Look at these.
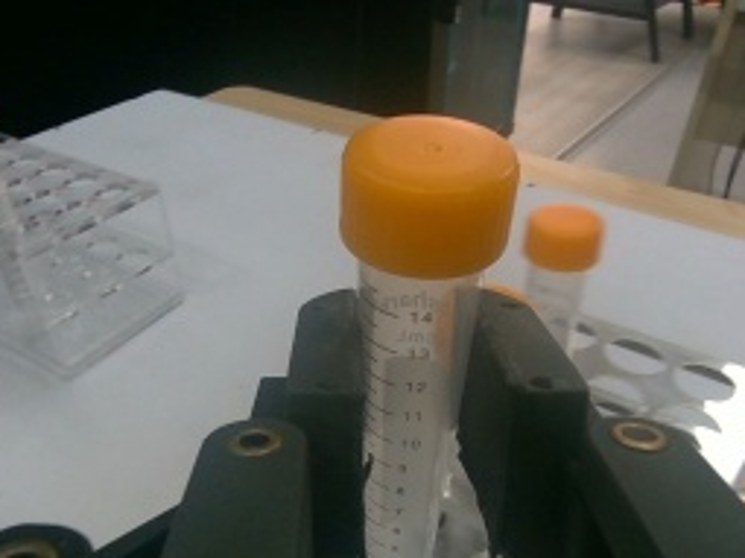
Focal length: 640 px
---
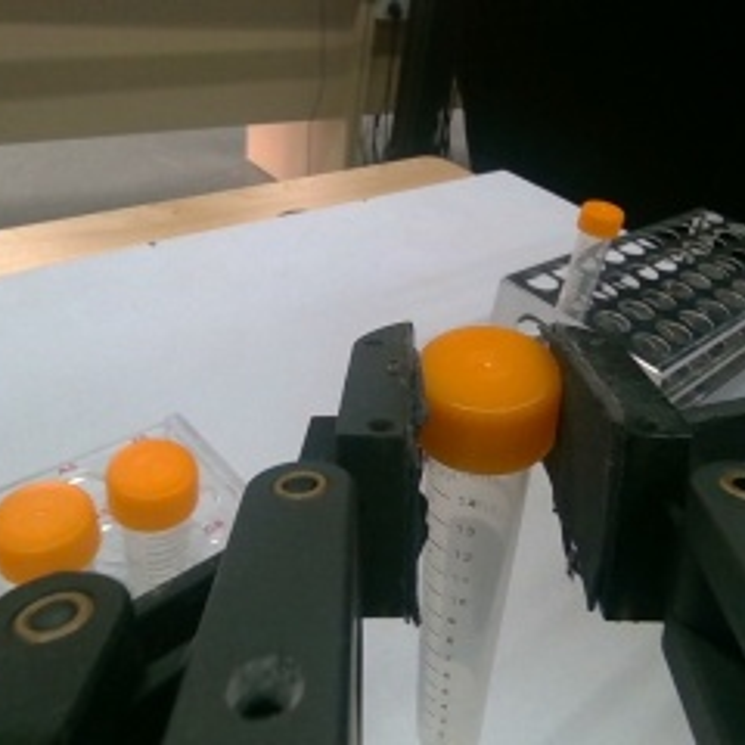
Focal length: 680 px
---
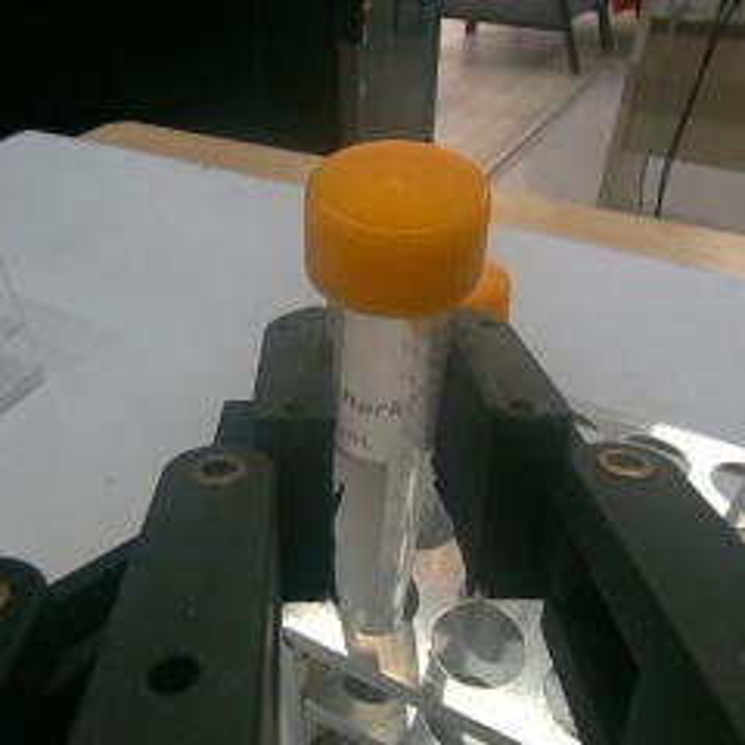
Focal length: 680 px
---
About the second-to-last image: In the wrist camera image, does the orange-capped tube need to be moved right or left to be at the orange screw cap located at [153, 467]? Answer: left
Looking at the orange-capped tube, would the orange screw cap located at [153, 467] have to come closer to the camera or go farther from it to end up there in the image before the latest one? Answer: closer
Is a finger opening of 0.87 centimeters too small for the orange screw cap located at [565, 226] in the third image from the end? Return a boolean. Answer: True
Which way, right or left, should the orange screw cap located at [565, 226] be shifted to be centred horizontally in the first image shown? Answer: left
